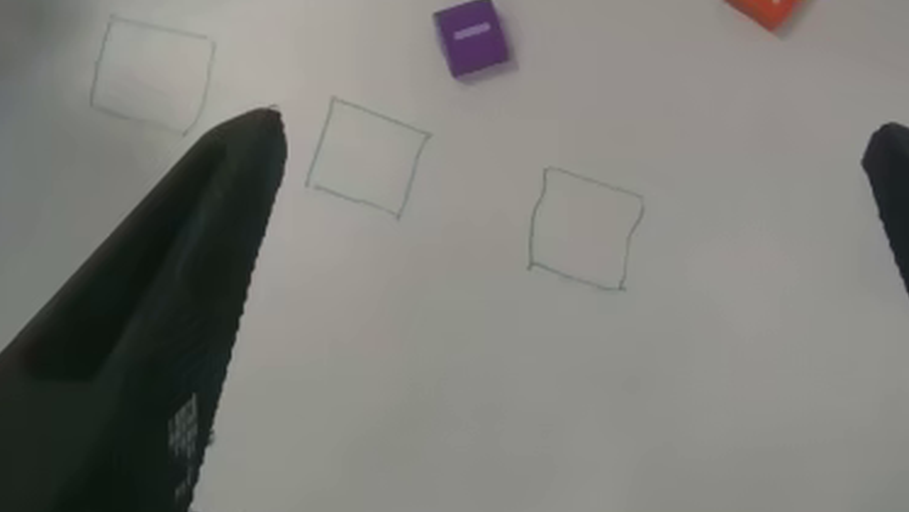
**Question:** Tell me which is wider in reality: the purple block at (x=473, y=37) or the pen-drawn square at (x=369, y=145).
**Answer:** The pen-drawn square.

**Question:** In this photo, would you say the purple block at (x=473, y=37) is down or up from the pen-drawn square at (x=369, y=145)?
**Answer:** Up.

